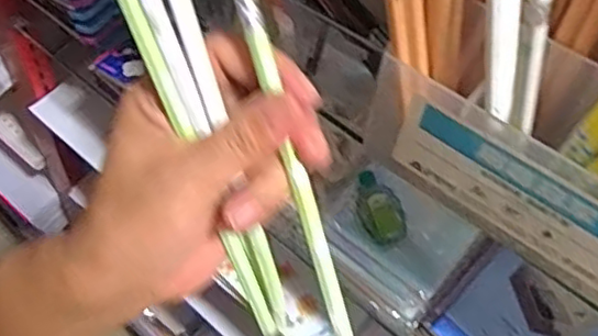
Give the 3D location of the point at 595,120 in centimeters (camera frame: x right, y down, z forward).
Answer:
(11.7, -1.9, 28.2)

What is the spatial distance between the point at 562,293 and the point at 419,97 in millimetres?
273

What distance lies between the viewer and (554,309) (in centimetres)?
51.3

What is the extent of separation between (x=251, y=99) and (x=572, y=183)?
5.56 inches

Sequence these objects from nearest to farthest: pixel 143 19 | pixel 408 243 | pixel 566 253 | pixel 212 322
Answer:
1. pixel 143 19
2. pixel 566 253
3. pixel 408 243
4. pixel 212 322

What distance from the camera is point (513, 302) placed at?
514mm

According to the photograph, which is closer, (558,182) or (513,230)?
(558,182)

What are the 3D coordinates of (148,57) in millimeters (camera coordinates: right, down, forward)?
(-57, -42, 248)

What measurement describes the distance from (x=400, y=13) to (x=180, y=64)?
0.313 feet

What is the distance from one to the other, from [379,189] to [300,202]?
0.251 m

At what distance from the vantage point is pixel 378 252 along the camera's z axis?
0.501 m

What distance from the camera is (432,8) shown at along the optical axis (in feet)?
0.941

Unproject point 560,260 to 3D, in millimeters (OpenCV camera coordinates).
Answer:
(123, 44, 337)

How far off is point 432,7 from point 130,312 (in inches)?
7.34

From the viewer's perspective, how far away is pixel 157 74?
252 mm

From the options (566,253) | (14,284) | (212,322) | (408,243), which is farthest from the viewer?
(212,322)

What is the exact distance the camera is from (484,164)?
314 mm

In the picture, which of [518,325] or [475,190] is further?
[518,325]

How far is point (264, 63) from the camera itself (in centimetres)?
24.4

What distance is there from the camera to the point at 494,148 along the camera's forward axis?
30.5cm

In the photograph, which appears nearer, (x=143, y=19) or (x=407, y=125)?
(x=143, y=19)

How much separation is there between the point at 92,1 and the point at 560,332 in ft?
1.466

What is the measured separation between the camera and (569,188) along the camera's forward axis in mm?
295
